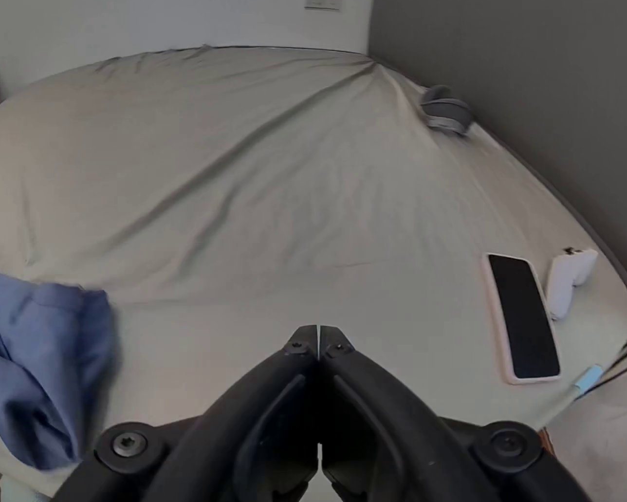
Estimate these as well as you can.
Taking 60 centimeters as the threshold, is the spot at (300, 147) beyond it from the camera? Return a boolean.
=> false
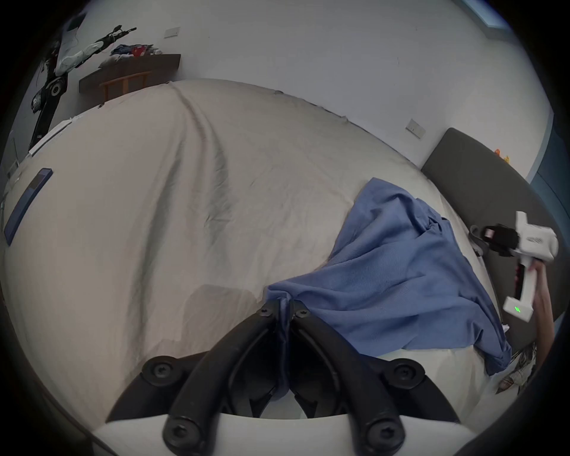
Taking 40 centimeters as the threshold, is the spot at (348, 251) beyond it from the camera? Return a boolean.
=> false
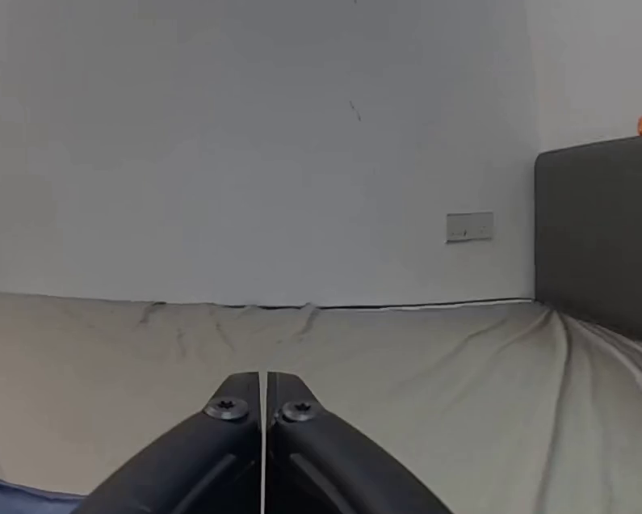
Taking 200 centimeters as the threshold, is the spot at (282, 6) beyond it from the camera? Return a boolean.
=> false
